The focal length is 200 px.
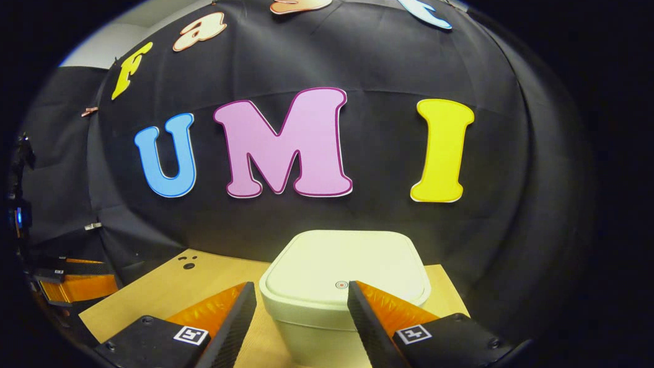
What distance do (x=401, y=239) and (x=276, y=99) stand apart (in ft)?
1.422

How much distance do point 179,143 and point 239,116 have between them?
23.4 centimetres

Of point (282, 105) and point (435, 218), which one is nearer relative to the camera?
point (282, 105)

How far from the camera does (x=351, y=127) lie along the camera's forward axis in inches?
17.17

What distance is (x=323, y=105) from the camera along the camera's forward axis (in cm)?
42.4

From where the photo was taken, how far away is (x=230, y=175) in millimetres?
512

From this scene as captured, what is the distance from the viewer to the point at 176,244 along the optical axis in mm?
700

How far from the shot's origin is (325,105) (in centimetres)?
42.4

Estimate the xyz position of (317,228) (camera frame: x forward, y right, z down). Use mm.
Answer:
(545, -24, 142)

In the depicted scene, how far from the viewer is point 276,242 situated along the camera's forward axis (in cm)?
59.1

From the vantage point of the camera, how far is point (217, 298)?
0.093m

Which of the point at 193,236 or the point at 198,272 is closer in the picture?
the point at 198,272

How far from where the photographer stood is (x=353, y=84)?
1.327 ft

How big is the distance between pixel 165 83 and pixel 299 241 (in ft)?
2.326

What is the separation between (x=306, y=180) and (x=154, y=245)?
2.798ft

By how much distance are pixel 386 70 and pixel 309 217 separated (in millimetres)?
477

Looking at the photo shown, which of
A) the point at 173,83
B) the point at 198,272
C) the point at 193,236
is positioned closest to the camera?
the point at 173,83

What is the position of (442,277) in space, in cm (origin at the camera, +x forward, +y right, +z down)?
(51.8, 40.7, 33.6)

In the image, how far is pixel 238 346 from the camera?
0.213 ft

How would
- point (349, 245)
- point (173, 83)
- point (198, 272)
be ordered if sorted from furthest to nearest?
1. point (198, 272)
2. point (173, 83)
3. point (349, 245)

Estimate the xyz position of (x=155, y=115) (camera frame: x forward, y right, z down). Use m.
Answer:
(0.444, -0.557, -0.290)

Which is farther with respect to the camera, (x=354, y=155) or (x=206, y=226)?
(x=206, y=226)

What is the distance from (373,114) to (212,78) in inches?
17.96
